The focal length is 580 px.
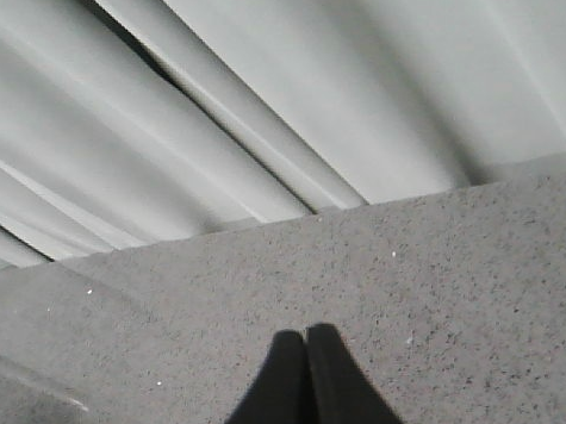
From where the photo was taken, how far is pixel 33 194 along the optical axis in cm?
79.4

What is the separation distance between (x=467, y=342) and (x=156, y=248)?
0.487 m

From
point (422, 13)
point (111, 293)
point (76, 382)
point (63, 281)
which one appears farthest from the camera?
point (63, 281)

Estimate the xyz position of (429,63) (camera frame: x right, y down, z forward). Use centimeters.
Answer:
(10.3, -10.5, 40.9)

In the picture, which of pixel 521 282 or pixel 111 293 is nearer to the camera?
pixel 521 282

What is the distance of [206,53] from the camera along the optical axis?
1.467 ft

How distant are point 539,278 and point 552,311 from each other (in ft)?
0.088

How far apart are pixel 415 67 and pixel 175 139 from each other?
0.813 feet

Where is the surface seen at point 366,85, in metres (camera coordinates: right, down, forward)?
(0.061, -0.093, 0.423)

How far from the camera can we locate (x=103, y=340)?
735 millimetres

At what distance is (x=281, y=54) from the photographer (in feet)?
1.362

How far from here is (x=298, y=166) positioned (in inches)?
20.70

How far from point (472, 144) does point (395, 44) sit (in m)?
0.110

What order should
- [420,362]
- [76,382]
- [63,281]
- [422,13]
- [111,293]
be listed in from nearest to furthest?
1. [422,13]
2. [420,362]
3. [76,382]
4. [111,293]
5. [63,281]

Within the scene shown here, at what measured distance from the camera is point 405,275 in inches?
18.31

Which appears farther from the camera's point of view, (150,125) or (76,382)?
(76,382)

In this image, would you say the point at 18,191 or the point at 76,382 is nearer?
the point at 76,382

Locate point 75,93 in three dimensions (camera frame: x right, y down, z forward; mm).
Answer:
(-204, -117, 587)

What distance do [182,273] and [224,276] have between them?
0.278ft

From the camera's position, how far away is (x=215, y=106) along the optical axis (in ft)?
1.689

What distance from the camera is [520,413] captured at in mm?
344

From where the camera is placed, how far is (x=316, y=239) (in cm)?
56.8

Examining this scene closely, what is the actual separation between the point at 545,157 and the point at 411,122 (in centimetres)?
10.3
